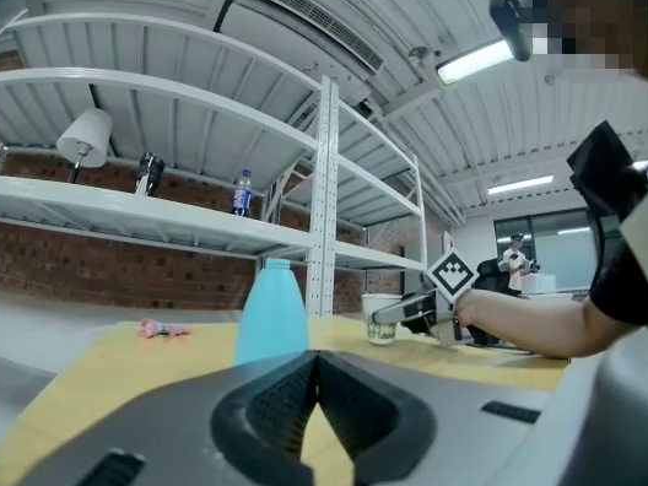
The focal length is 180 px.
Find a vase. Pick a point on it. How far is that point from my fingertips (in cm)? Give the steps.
Where the fingertips would meet: pixel (332, 345), depth ~ 11.0 cm
Vase: pixel (271, 312), depth ~ 16.7 cm
Ahead = object depth - fingertip depth = 16.7 - 11.0 = 5.7 cm
Right of the fingertips ~ -5.3 cm
Down from the fingertips ~ -0.5 cm
Distance = sqrt(ahead**2 + right**2 + down**2) = sqrt(5.7**2 + (-5.3)**2 + (-0.5)**2) = 7.8 cm
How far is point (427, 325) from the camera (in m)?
0.300
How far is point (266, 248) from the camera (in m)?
0.858
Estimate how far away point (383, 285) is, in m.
2.094
